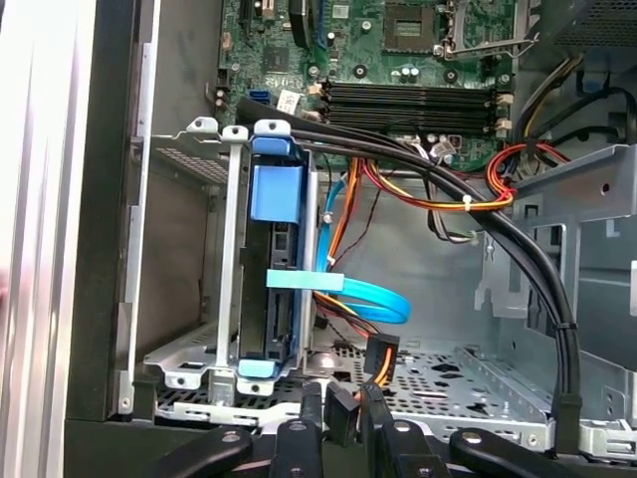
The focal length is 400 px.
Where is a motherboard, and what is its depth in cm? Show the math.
Pixel: (394, 69)
Edges: (218, 74), (511, 86)
Apparent size = sqrt((511 - 218)^2 + (86 - 74)^2) = 293 px
Real size: about 24.2 cm
Distance from the camera = focal length * real size / apparent size = 400 * 24.2 / 293 = 33.0 cm
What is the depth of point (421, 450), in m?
0.097
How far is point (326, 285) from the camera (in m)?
0.177
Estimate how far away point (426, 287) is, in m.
0.339
